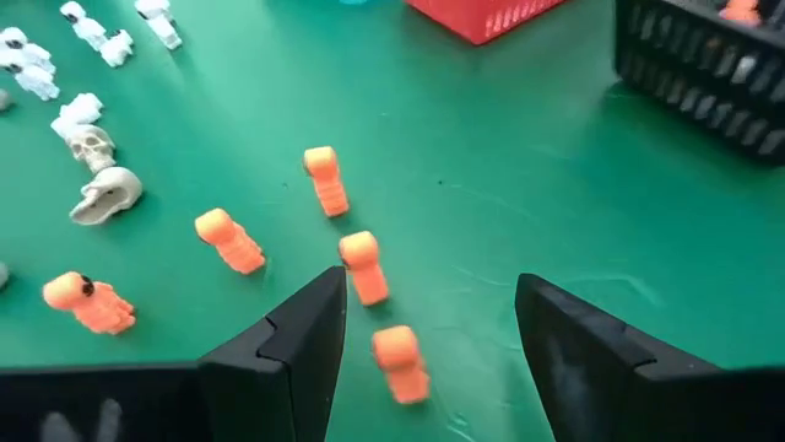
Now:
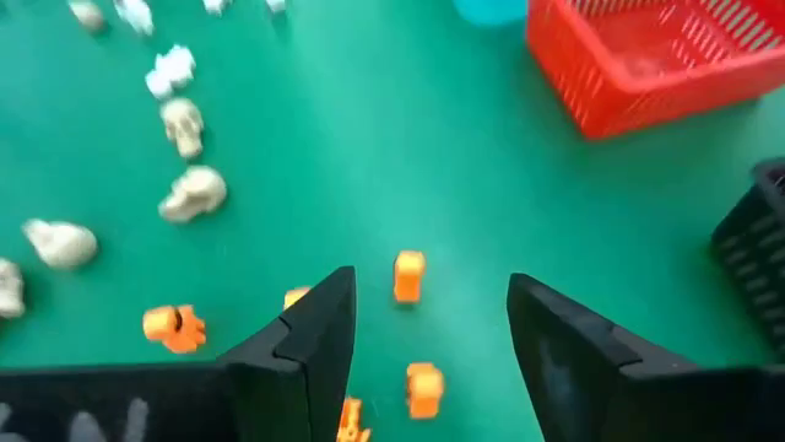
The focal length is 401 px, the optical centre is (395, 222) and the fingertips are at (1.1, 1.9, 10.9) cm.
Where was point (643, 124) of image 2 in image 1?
[521, 16]
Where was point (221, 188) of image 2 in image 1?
[135, 182]
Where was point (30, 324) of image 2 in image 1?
out of view
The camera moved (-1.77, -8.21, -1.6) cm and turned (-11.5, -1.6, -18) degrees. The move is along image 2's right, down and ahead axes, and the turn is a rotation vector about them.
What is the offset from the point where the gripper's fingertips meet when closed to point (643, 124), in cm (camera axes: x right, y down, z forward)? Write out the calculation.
Same point in image 1: (521, 16)
Lens distortion: small
With the camera's turn undone = (521, 16) rotated by (11.5, 1.6, 18) degrees = (630, -40)
Shift in y = -40 − 124 = -164 px
Pixels from centre = -40 − 222 = -262 px
Depth = (focal length × move down − pixels from centre × move ahead) ÷ shift = (401 × (-8.21) − (-262) × (-1.6)) ÷ (-164) = (-3292.21 − 419.2) ÷ (-164) = -3711.41 ÷ (-164) = 22.6 cm
Right of the camera = (x − centre x) × depth ÷ focal length = (643 − 395) × 22.6 ÷ 401 = 14.0 cm
Down from the camera = (y − centre y) × depth ÷ focal length = (124 − 222) × 22.6 ÷ 401 = -5.5 cm
From the fingertips = (right, down, depth) − fingertips = (14.0, -5.5, 22.6) − (1.1, 1.9, 10.9) = (12.9, -7.4, 11.7) cm
If I closed now, would that point be between the fingertips? no
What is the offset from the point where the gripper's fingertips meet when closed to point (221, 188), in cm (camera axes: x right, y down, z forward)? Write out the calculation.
Same point in image 1: (135, 182)
Lens distortion: small
With the camera's turn undone = (135, 182) rotated by (11.5, 1.6, 18) degrees = (174, 19)
Shift in y = 19 − 188 = -169 px
Pixels from centre = 19 − 222 = -203 px
Depth = (focal length × move down − pixels from centre × move ahead) ÷ shift = (401 × (-8.21) − (-203) × (-1.6)) ÷ (-169) = (-3292.21 − 324.8) ÷ (-169) = -3617.01 ÷ (-169) = 21.4 cm
Right of the camera = (x − centre x) × depth ÷ focal length = (221 − 395) × 21.4 ÷ 401 = -9.3 cm
Down from the camera = (y − centre y) × depth ÷ focal length = (188 − 222) × 21.4 ÷ 401 = -1.8 cm
From the fingertips = (right, down, depth) − fingertips = (-9.3, -1.8, 21.4) − (1.1, 1.9, 10.9) = (-10.4, -3.7, 10.5) cm
If I closed now, would that point be between the fingertips? no
